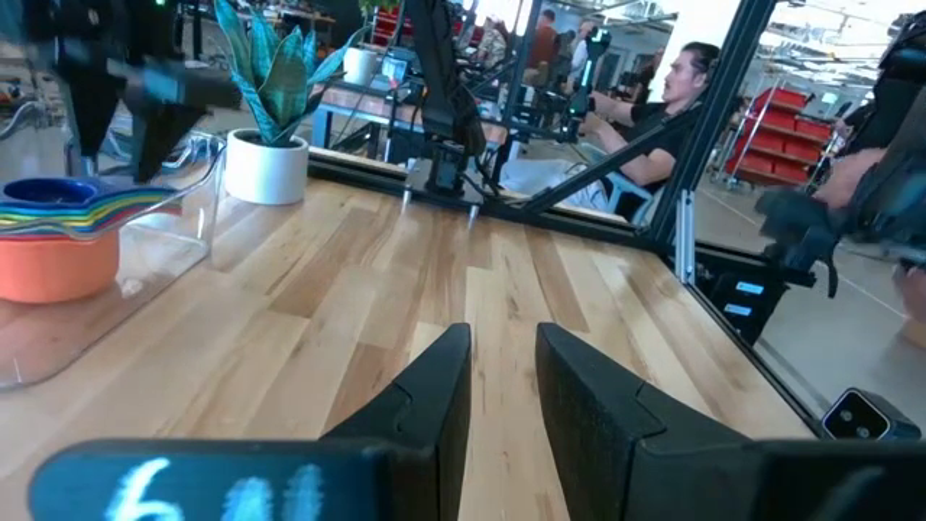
[request] How much left-right adjustment before the fingers are lined up with the orange cup?
[reply] 0.30m left.
[request] how far away is the orange cup from the camera in this shot
[reply] 0.33m.
